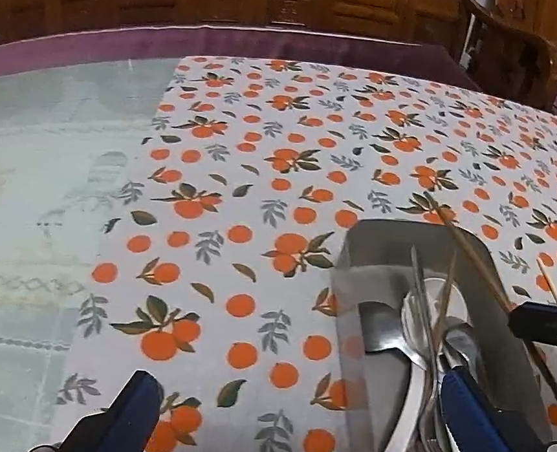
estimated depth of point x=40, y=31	111.3cm
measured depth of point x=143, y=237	33.8cm
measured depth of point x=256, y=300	30.2cm
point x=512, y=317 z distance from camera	19.3cm
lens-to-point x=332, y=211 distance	38.1cm
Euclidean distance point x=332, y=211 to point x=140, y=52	83.0cm
